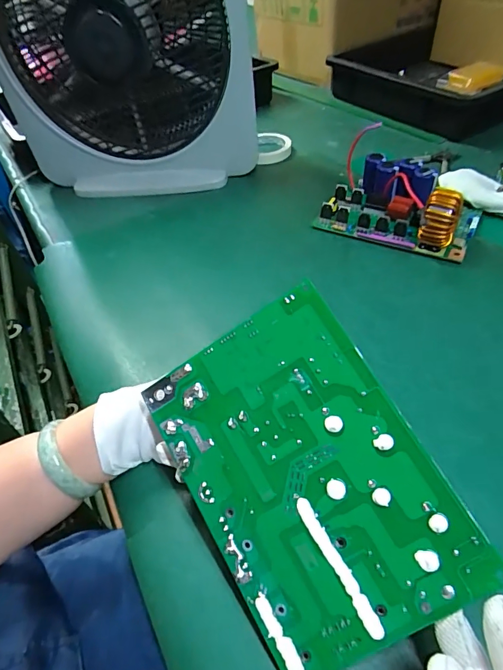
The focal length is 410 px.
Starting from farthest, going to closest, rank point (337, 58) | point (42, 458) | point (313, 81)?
point (313, 81), point (337, 58), point (42, 458)

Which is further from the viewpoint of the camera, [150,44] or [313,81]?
[313,81]

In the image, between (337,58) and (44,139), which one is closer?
(44,139)

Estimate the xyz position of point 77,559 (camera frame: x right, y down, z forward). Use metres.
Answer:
(-0.172, 0.221, 0.401)

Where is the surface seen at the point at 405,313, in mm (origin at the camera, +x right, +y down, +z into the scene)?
(169, -24, 449)

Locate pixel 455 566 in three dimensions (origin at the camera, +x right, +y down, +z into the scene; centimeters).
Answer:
(11.0, 12.5, 22.1)

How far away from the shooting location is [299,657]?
0.763 ft

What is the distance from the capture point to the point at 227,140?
0.724 m

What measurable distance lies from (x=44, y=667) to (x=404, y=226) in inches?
22.24

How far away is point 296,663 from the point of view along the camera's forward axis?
0.232 meters

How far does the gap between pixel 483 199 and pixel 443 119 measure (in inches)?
10.11

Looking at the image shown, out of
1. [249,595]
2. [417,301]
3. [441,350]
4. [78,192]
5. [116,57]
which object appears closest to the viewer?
[249,595]

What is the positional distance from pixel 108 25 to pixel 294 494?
58.1 cm

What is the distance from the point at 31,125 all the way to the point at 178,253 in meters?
0.331

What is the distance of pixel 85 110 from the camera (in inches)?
24.05

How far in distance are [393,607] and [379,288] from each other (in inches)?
12.99

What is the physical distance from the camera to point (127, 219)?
626mm

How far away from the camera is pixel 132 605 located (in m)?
0.355

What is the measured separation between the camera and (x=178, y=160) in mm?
665

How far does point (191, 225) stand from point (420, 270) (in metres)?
0.327

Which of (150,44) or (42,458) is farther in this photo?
(150,44)

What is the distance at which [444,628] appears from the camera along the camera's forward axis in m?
0.216

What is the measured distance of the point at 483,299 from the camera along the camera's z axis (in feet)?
1.488
